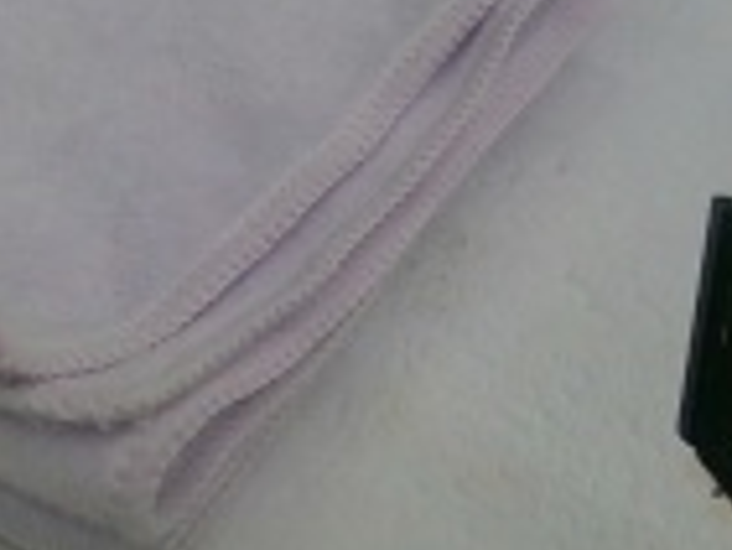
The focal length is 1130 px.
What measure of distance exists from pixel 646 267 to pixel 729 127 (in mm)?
46

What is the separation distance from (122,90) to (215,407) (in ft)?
0.242

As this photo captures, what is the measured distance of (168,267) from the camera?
0.179 m

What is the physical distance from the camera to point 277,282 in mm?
170

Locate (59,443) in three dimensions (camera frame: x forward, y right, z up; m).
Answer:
(0.147, -0.041, -0.022)

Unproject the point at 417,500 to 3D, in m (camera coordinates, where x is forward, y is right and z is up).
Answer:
(0.176, 0.007, -0.034)

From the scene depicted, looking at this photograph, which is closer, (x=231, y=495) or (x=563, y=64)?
(x=231, y=495)

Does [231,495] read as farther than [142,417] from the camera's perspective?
Yes

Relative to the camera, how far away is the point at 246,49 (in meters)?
0.209

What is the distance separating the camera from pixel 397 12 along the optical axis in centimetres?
21.0

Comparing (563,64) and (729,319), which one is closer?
(729,319)

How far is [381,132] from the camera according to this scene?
188 mm

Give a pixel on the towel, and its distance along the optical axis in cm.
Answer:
(168, 44), 21.2 cm

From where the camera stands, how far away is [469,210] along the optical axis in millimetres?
218

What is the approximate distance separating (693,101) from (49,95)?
131mm

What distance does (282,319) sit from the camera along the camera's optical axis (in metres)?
0.171

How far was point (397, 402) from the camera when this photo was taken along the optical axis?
0.613 feet

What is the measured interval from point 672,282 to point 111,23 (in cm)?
11.4
